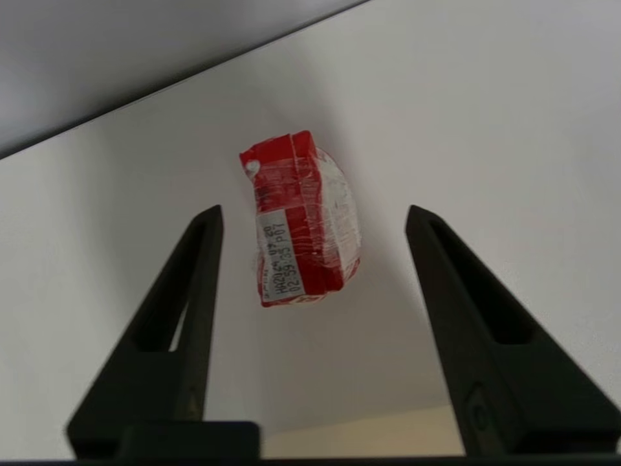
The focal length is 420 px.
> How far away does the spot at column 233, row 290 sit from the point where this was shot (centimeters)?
21.3 centimeters
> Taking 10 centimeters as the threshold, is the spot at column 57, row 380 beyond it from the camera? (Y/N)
Y
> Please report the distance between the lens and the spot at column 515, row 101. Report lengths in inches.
8.0 inches
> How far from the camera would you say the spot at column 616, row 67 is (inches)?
7.9 inches
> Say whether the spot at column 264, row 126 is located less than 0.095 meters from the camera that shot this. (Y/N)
N
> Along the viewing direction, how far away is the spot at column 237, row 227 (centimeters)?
21.4 centimeters
